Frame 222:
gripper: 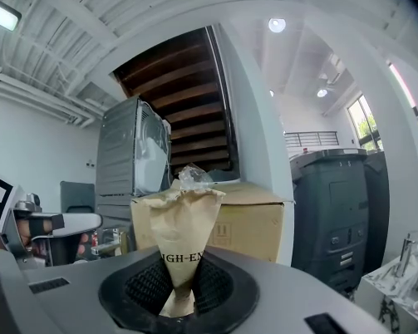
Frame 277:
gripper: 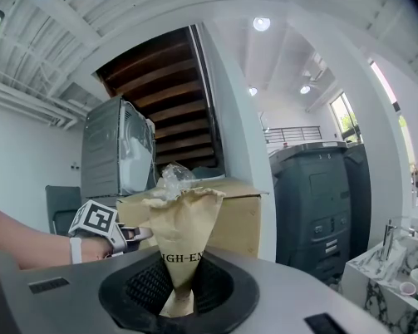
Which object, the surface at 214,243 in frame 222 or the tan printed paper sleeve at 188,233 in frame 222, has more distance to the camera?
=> surface at 214,243 in frame 222
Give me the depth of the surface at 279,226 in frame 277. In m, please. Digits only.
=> 0.719
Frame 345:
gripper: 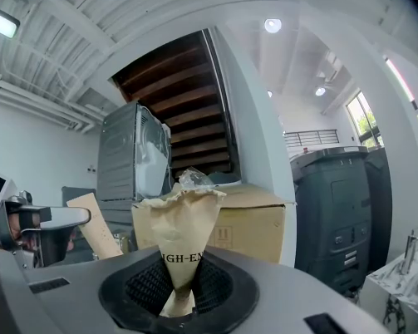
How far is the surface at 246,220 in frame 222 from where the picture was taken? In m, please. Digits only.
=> 0.309
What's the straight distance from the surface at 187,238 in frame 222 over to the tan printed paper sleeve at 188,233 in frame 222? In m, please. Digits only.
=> 0.003
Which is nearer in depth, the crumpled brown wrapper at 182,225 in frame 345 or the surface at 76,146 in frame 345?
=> crumpled brown wrapper at 182,225 in frame 345
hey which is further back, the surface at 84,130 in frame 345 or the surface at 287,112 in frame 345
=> surface at 287,112 in frame 345
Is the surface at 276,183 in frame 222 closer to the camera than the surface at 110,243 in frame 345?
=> No
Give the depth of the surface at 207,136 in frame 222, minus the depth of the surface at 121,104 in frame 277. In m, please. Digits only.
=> 1.206
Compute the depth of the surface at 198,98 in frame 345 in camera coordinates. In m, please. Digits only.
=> 1.546
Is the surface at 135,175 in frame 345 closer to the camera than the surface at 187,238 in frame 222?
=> No
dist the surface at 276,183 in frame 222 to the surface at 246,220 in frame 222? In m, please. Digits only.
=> 0.314
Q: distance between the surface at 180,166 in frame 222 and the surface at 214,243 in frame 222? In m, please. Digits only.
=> 2.028
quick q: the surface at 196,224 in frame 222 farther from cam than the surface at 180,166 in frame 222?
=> No
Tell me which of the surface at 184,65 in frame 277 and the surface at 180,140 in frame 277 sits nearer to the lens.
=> surface at 184,65 in frame 277
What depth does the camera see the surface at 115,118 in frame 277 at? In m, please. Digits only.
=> 0.774
